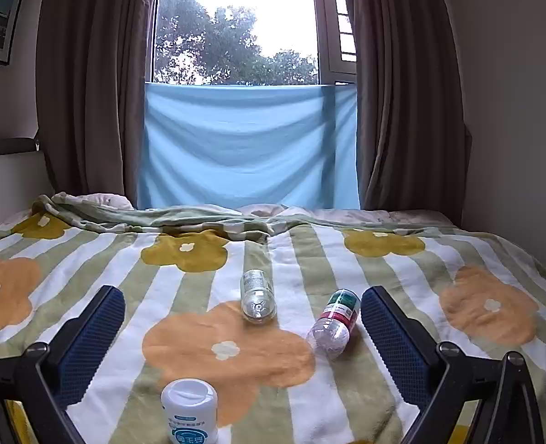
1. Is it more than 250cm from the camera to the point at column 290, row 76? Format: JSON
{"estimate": false}
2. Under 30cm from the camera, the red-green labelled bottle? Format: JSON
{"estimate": false}
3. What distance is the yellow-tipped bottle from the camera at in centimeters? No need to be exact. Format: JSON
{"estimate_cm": null}
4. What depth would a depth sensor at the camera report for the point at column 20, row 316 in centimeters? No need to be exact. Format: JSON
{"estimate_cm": 36}
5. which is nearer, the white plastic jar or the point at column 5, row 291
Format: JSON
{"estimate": "white plastic jar"}
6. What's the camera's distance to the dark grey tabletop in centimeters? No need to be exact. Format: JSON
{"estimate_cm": null}
